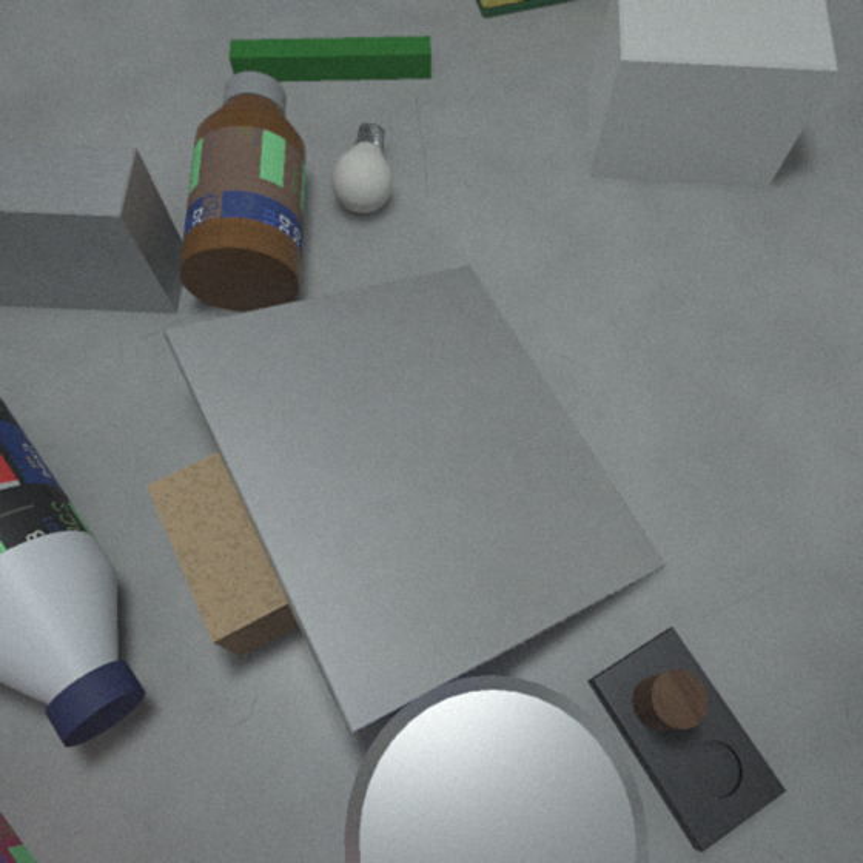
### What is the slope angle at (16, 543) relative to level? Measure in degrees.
25 degrees

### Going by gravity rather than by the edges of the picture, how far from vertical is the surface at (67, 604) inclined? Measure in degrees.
46 degrees

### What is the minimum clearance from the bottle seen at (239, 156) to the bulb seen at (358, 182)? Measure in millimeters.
12 mm

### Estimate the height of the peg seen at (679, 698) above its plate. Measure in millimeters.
28 mm

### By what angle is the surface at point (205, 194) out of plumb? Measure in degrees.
62 degrees

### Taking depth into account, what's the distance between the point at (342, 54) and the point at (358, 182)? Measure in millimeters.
92 mm

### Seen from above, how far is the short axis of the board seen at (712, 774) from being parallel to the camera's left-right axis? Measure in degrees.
31 degrees

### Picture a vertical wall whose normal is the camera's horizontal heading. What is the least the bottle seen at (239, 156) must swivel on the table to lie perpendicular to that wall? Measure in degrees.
2 degrees

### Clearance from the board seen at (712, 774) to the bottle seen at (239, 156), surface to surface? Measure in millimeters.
205 mm

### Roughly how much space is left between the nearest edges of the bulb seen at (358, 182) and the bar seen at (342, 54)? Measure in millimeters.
48 mm

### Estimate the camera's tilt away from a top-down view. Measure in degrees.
22 degrees

